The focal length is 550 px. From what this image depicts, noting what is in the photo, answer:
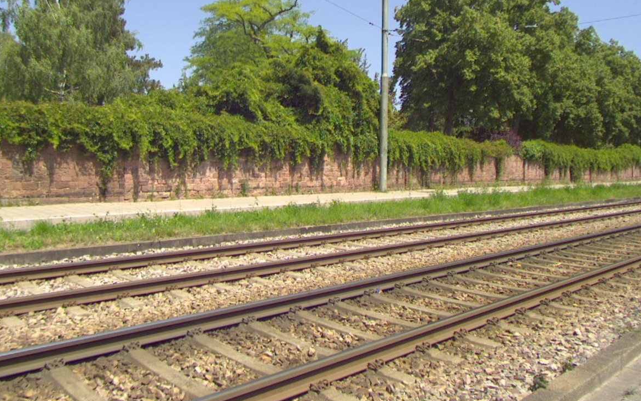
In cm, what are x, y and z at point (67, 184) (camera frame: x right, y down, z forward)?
(-659, -37, 1348)

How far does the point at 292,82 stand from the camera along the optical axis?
2102 centimetres

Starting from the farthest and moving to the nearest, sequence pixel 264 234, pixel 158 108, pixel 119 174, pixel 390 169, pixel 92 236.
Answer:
1. pixel 390 169
2. pixel 158 108
3. pixel 119 174
4. pixel 264 234
5. pixel 92 236

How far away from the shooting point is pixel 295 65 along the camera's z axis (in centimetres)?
2165

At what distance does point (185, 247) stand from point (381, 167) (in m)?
16.1

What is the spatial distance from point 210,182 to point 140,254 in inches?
374

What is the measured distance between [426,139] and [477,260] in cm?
1871

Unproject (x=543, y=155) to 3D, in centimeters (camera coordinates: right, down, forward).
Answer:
(1490, -304, 3969)

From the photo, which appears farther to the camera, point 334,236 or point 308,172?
point 308,172

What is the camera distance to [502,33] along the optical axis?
35.9 m

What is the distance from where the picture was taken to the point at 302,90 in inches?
820

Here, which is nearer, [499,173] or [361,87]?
[361,87]

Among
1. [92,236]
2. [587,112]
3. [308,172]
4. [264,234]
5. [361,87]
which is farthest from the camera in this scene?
[587,112]

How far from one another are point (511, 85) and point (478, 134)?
12.0 feet

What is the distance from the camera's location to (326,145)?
21062 millimetres

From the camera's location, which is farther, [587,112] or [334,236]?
[587,112]

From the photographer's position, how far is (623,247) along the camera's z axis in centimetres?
1204

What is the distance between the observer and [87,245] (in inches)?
316

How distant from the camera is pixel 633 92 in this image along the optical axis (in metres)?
64.9

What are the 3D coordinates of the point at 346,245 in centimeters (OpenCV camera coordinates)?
(47, 82, 1061)

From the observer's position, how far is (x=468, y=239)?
1171 cm

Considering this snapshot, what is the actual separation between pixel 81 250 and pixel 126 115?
7447 mm

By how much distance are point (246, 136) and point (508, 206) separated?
8.79 m
